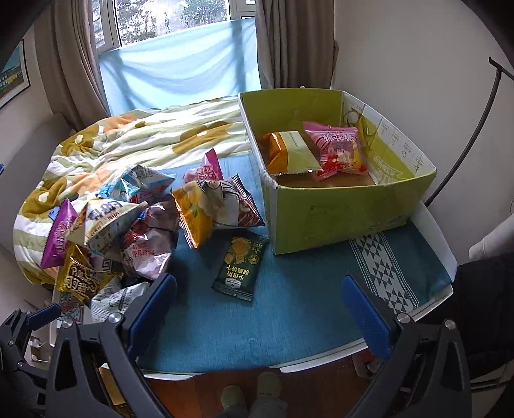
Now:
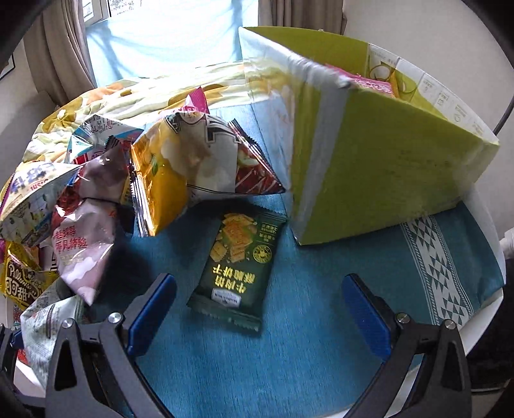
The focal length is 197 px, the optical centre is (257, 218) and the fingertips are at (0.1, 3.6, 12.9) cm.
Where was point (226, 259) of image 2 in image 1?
[233, 262]
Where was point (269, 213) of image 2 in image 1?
[258, 236]
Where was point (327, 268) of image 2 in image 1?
[292, 268]
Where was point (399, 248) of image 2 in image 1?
[347, 256]
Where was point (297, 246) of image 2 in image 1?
[274, 255]
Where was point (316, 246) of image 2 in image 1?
[286, 255]
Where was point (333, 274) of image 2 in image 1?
[296, 271]
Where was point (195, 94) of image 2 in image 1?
[210, 154]
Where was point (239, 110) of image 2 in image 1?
[240, 160]
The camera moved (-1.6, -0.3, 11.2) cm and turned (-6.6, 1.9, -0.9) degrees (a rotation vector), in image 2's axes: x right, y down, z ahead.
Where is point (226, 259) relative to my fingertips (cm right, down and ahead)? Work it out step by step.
In image 1: (233, 262)
Lens distortion: small
Corrected for the turn = (233, 262) rotated by (6.6, -1.9, 0.9) degrees = (226, 238)
Disparity in y = 238 - 259 = -21 px
Pixels from centre = 238 - 218 = 20 px
Depth = (focal length × move down - pixels from centre × move ahead) / disparity = (197 × (-0.3) - 20 × 11.2) / (-21) = (-59.1 - 224) / (-21) = -283.1 / (-21) = 13.5 cm
Right of the camera = (x - centre x) × depth / focal length = (226 - 257) × 13.5 / 197 = -2.1 cm
Down from the camera = (y - centre y) × depth / focal length = (259 - 218) × 13.5 / 197 = 2.8 cm
From the fingertips = (right, down, depth) - fingertips = (-2.1, 2.8, 13.5) - (0.1, 3.6, 12.9) = (-2.2, -0.8, 0.6) cm
If I closed now, would that point be between the fingertips? maybe
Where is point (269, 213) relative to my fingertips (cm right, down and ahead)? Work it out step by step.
In image 1: (258, 236)
Lens distortion: too large to triangulate
Depth ≈ 16.0 cm
Right of the camera = (x - centre x) × depth / focal length = (269 - 257) × 16.0 / 197 = 1.0 cm
Down from the camera = (y - centre y) × depth / focal length = (213 - 218) × 16.0 / 197 = -0.4 cm
From the fingertips = (right, down, depth) - fingertips = (1.0, -0.4, 16.0) - (0.1, 3.6, 12.9) = (0.9, -4.0, 3.1) cm
If I closed now, would that point be between the fingertips? no
